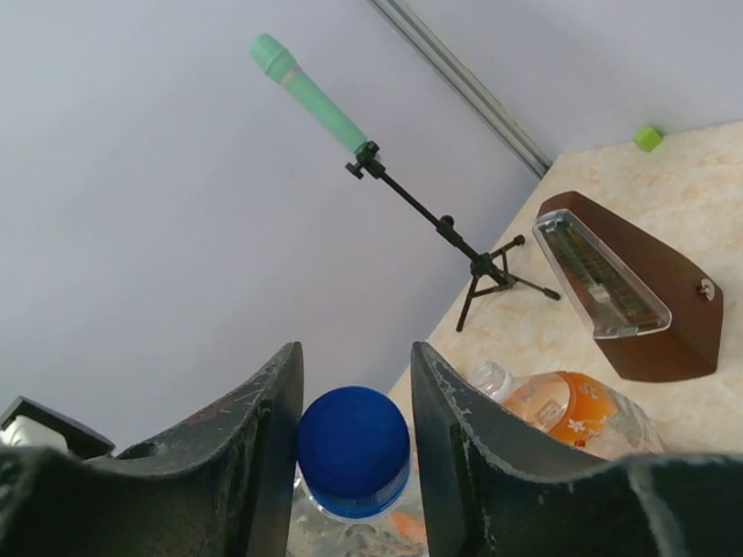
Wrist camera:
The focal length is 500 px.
Operator: How far away from the fingertips is the blue cap in centimetres? Digits only.
Robot: 4.2
